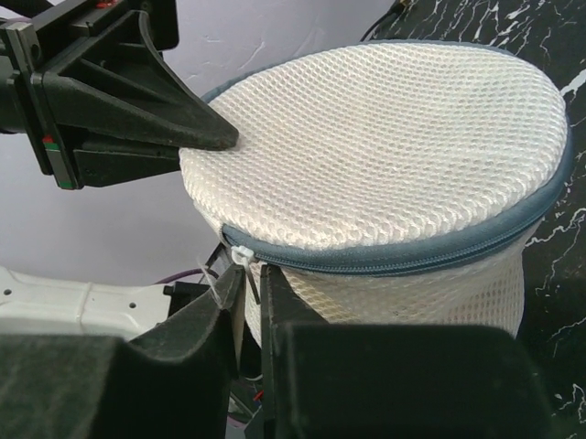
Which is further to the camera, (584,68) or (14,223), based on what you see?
(14,223)

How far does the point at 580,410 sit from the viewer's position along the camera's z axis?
0.241 m

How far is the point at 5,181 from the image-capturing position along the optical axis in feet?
1.886

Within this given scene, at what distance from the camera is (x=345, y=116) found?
180 mm

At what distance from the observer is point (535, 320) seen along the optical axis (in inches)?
11.11

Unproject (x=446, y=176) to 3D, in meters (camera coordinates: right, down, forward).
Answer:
(0.054, -0.015, 0.142)

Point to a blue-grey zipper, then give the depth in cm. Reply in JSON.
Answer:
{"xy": [433, 253], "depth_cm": 12.5}

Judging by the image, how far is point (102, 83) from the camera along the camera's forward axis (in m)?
0.176

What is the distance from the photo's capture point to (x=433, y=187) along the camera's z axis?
14.0cm

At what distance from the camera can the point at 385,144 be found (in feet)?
0.535

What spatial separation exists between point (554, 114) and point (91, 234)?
0.671 meters

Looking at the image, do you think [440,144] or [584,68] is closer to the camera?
[440,144]

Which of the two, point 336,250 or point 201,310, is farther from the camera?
point 336,250

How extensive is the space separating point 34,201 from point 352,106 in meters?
0.604

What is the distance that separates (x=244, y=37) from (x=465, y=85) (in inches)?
20.29

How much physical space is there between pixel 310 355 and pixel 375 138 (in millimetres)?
145

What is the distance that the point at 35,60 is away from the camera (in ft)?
0.519

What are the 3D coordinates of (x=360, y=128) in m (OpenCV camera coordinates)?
(0.029, -0.039, 0.173)
